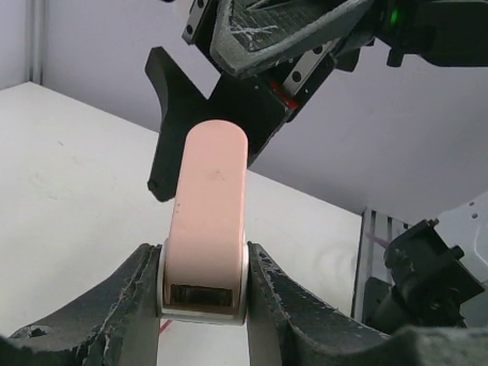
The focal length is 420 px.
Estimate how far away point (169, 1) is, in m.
0.280
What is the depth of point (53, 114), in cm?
76.1
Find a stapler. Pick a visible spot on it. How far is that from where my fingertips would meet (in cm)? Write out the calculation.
Where the fingertips would meet: at (203, 254), depth: about 14.9 cm
Stapler: at (208, 200), depth: about 13.1 cm
Ahead = object depth - fingertip depth = 13.1 - 14.9 = -1.8 cm
Right of the fingertips: about 0.2 cm
Down from the fingertips: about -1.9 cm
Total distance = sqrt(ahead^2 + right^2 + down^2) = sqrt((-1.8)^2 + 0.2^2 + (-1.9)^2) = 2.6 cm
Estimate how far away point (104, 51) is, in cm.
81.2
